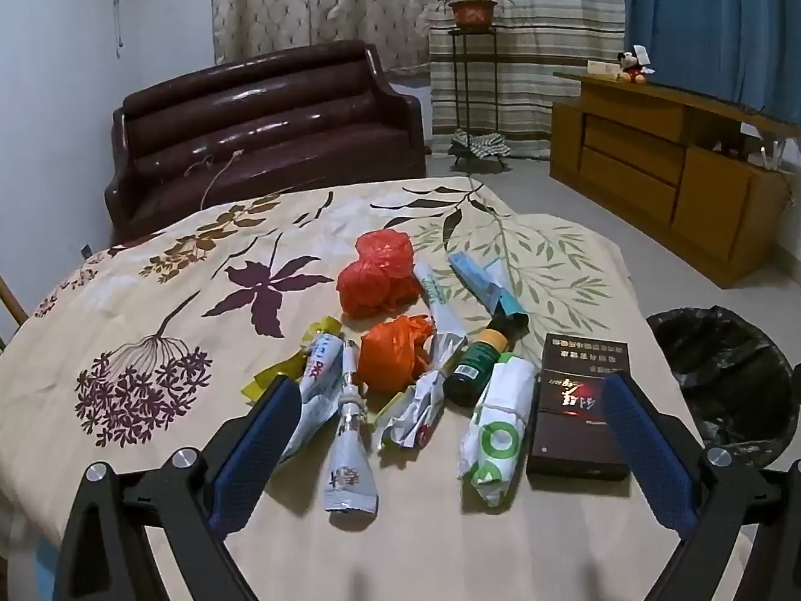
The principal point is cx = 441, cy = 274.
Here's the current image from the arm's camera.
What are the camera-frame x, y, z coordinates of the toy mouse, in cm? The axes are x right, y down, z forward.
(92.2, -107.3, 147.1)
